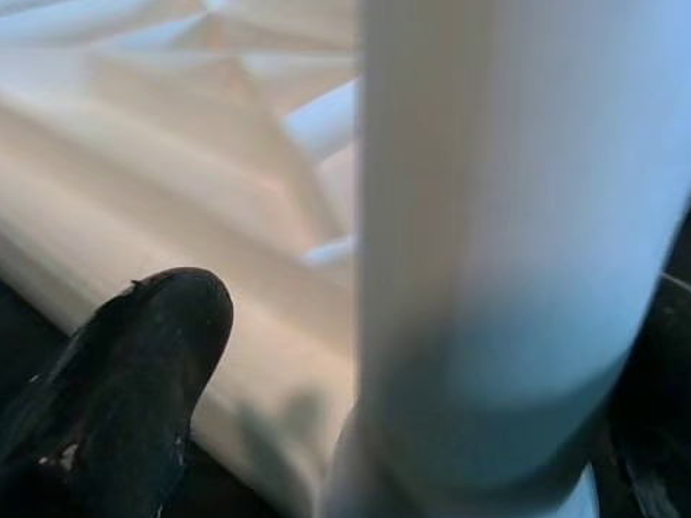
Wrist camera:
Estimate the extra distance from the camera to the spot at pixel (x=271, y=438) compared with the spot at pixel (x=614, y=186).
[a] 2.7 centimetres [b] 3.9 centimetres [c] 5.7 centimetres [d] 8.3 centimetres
[d] 8.3 centimetres

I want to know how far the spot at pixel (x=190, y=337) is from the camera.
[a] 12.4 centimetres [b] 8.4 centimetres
[b] 8.4 centimetres

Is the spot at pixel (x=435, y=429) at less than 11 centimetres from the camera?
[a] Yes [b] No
[a] Yes

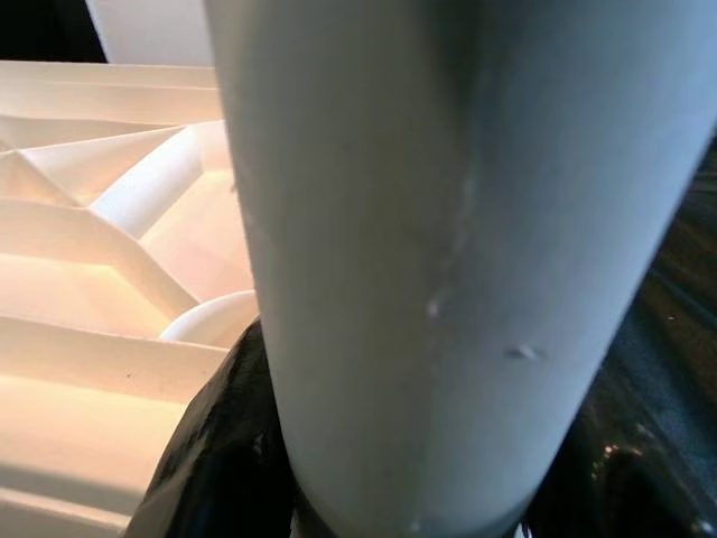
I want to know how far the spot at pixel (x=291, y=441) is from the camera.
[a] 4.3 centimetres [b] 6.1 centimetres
[b] 6.1 centimetres

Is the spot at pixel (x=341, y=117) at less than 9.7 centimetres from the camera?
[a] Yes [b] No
[a] Yes

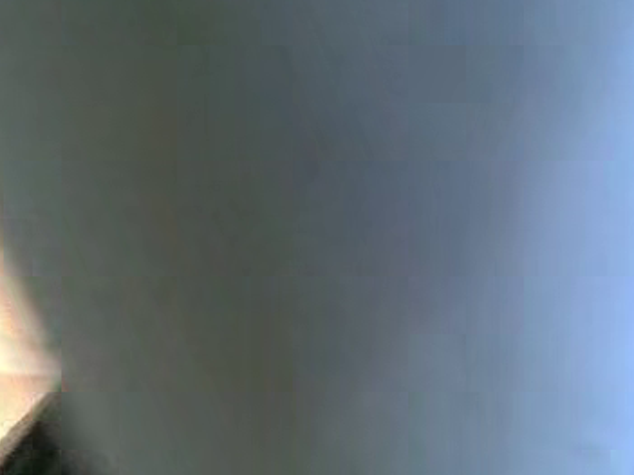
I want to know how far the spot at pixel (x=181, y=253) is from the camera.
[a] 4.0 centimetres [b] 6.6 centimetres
[b] 6.6 centimetres

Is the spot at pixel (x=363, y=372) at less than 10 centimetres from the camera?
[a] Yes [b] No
[a] Yes

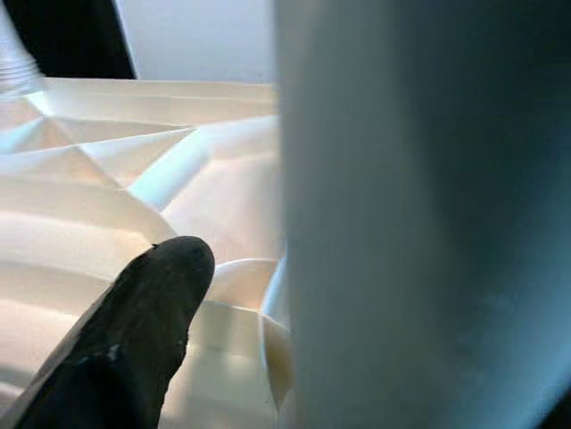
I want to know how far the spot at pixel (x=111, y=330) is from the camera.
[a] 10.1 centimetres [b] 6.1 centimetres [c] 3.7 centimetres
[b] 6.1 centimetres

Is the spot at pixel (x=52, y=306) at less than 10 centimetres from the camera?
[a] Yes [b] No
[b] No

